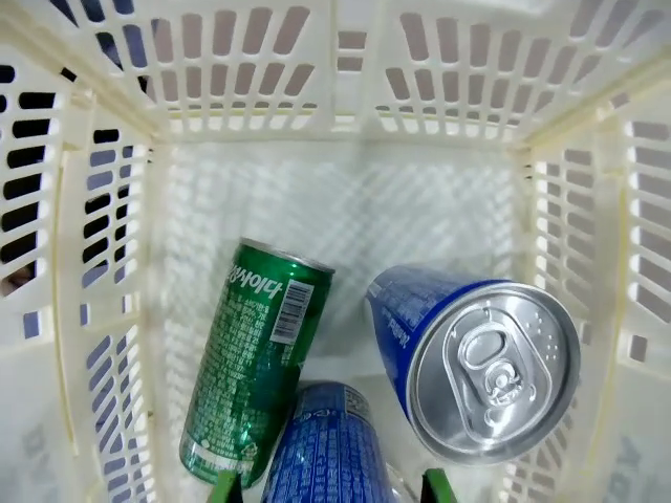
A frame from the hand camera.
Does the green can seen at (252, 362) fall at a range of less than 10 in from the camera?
yes
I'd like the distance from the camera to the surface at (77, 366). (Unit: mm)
139 mm
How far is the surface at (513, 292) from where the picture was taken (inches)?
3.4 in
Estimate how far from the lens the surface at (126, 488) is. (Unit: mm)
165 mm
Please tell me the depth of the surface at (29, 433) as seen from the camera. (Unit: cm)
9.8 cm
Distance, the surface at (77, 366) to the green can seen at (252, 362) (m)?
0.083 m
